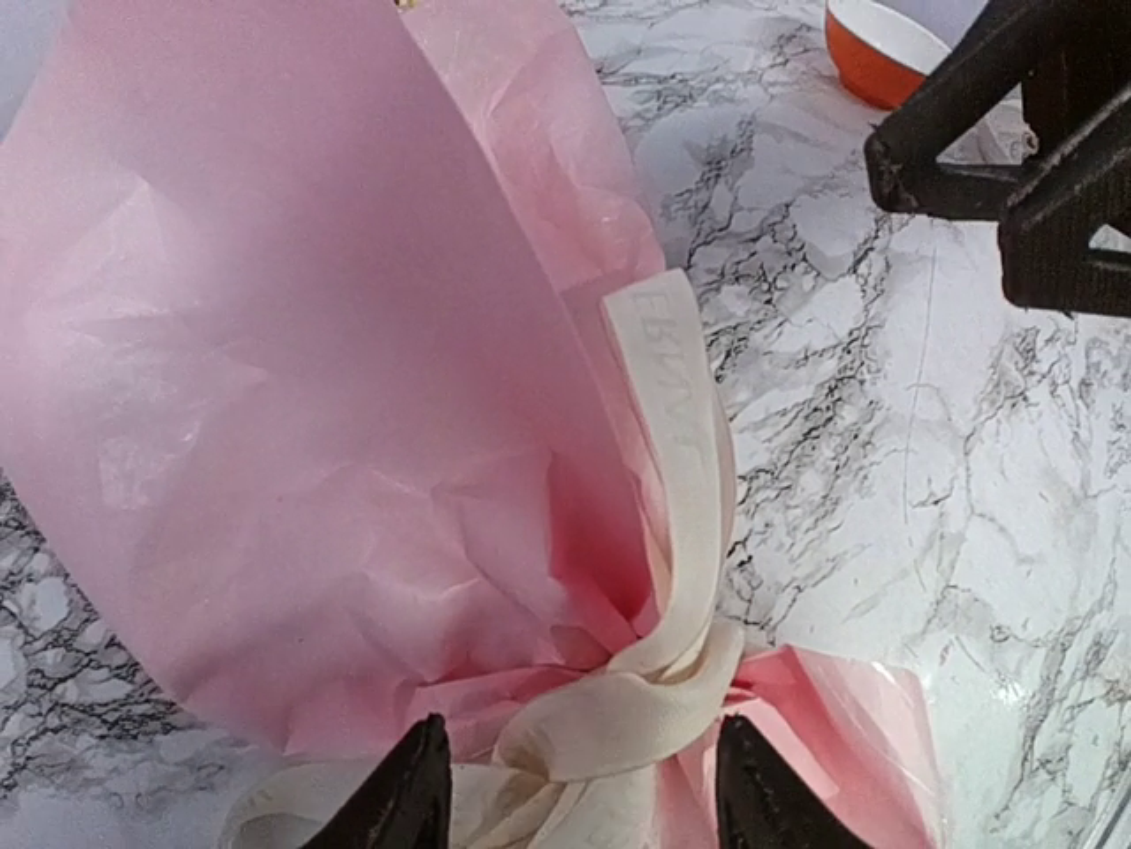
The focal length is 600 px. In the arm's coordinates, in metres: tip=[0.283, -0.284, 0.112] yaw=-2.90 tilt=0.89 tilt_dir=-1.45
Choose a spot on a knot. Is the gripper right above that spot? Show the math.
Knot: pixel (619, 710)
Where the gripper would land: (564, 738)
Offset right in the picture ≈ 0.012 m
Offset up in the picture ≈ 0.006 m
Picture right, in the arm's axes = (cos(yaw), sin(yaw)) = (cos(-2.90), sin(-2.90)) = (-0.971, -0.239)
Picture up, in the arm's axes = (-sin(yaw), cos(yaw)) = (0.239, -0.971)
Move = offset right × picture right + offset up × picture up = 0.012 × (-0.971, -0.239) + 0.006 × (0.239, -0.971) = (-0.010, -0.009) m
Target = tip + move = (0.283, -0.284) + (-0.010, -0.009) = (0.273, -0.293) m
Distance to move = √((-0.010)² + (-0.009)²) = 0.013 m
Lined up (within 0.02 m)? 0.013 < 0.02, so yes
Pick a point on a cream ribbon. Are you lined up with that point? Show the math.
Cream ribbon: pixel (681, 462)
Where the gripper would land: (564, 738)
Offset right in the picture ≈ 0.023 m
Offset up in the picture ≈ 0.057 m
Picture right, in the arm's axes = (cos(yaw), sin(yaw)) = (cos(-2.90), sin(-2.90)) = (-0.971, -0.239)
Picture up, in the arm's axes = (-sin(yaw), cos(yaw)) = (0.239, -0.971)
Move = offset right × picture right + offset up × picture up = 0.023 × (-0.971, -0.239) + 0.057 × (0.239, -0.971) = (-0.009, -0.061) m
Target = tip + move = (0.283, -0.284) + (-0.009, -0.061) = (0.274, -0.345) m
Distance to move = √((-0.009)² + (-0.061)²) = 0.062 m
Lined up (within 0.02 m)? 0.062 ≥ 0.02, so no
